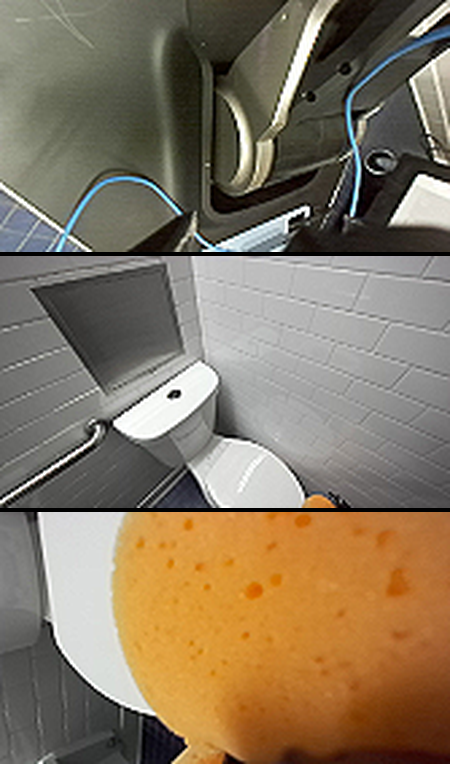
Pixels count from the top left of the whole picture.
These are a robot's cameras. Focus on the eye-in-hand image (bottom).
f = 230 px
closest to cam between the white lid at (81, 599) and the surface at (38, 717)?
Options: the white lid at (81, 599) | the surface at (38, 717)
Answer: the white lid at (81, 599)
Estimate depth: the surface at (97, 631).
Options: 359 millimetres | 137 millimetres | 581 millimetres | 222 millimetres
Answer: 359 millimetres
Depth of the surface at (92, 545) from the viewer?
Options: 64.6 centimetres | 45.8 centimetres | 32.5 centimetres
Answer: 32.5 centimetres
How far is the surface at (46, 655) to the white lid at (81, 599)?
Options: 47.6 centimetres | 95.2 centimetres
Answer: 47.6 centimetres
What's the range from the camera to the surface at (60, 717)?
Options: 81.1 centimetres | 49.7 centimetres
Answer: 81.1 centimetres
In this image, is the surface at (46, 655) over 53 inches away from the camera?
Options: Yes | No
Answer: No
